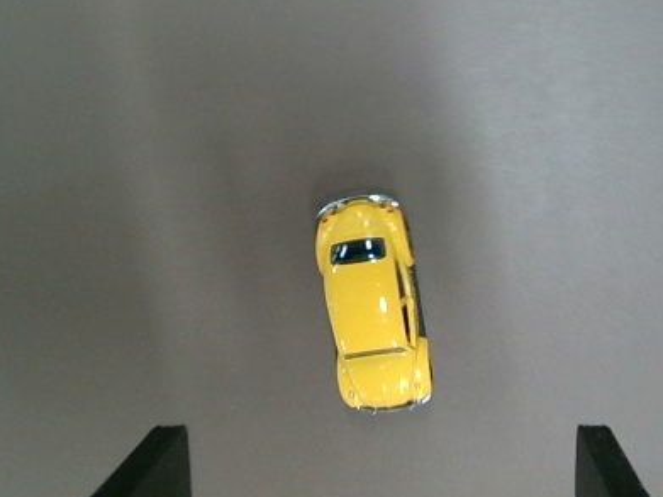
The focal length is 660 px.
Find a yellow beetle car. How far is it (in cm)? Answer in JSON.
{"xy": [362, 233], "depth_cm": 31.2}
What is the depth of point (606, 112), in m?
0.324
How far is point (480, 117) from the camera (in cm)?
32.8
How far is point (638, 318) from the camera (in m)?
0.338
